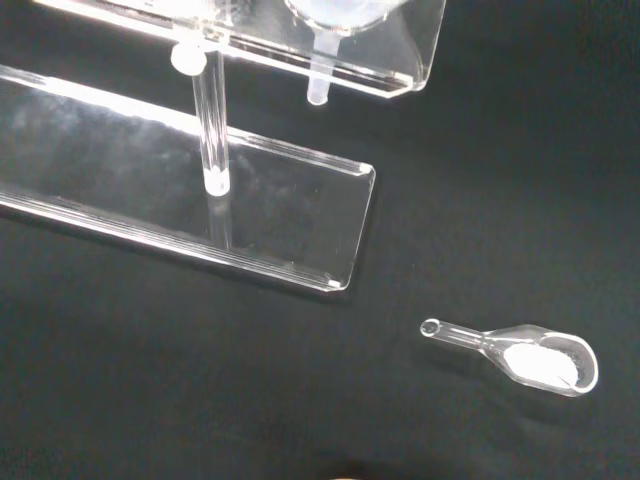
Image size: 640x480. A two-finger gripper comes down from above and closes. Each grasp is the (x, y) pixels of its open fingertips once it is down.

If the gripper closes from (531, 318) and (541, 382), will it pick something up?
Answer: Yes

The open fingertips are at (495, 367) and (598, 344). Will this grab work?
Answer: No

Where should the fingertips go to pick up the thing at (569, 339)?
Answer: [[526, 384], [549, 317]]

